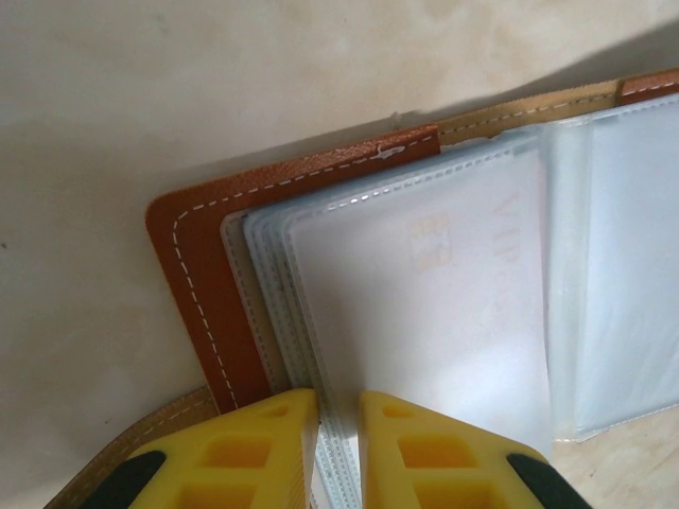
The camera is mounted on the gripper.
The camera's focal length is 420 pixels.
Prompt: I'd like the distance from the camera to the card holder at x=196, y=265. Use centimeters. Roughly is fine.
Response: 7

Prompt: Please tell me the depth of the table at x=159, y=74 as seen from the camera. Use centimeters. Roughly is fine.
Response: 7

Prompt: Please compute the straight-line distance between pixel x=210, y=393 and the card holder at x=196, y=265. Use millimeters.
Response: 30

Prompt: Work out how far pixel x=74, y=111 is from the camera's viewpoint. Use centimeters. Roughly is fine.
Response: 6

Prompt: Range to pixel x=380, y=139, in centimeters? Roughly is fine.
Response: 8

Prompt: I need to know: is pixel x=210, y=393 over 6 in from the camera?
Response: No

